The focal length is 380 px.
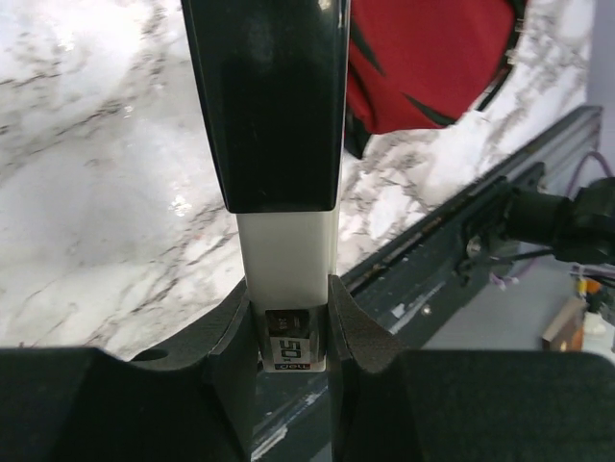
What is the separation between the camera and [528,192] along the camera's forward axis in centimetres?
45.5

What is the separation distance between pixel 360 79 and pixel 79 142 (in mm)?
151

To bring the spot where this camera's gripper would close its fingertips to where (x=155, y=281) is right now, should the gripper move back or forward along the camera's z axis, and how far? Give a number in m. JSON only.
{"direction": "forward", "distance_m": 0.069}

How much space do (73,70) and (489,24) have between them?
1.015ft

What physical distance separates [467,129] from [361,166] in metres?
0.158

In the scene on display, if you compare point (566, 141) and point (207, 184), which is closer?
point (207, 184)

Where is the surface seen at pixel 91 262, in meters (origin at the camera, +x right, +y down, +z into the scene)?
(-0.114, 0.014, 0.194)

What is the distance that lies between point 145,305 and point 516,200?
0.427 metres

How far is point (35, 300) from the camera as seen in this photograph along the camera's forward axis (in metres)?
0.182

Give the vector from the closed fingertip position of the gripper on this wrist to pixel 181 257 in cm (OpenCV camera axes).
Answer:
(-7.1, -0.6, 7.6)

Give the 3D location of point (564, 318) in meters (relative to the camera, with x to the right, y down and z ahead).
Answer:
(0.488, 0.158, 0.716)

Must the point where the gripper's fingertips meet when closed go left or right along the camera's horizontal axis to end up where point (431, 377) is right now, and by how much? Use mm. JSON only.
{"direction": "right", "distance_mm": 17}

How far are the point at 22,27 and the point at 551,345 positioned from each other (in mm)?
834

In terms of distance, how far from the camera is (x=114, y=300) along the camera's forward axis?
206 millimetres

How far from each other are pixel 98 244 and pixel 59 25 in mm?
102

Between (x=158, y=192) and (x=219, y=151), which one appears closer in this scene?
(x=219, y=151)

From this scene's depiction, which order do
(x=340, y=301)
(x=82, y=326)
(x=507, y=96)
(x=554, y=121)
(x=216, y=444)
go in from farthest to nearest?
(x=554, y=121) > (x=507, y=96) > (x=82, y=326) > (x=340, y=301) > (x=216, y=444)

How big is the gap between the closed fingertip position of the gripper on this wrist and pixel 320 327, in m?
0.030

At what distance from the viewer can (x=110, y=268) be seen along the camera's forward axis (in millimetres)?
201

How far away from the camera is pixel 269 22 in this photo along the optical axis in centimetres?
6.5

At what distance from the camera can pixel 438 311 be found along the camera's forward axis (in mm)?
429

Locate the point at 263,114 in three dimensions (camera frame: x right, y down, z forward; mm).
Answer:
(-9, -24, 74)

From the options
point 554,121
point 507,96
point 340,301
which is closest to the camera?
point 340,301

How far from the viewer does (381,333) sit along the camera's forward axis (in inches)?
3.45

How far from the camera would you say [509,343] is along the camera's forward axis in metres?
0.599

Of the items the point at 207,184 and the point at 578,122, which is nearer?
the point at 207,184

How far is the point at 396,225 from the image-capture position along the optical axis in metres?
0.350
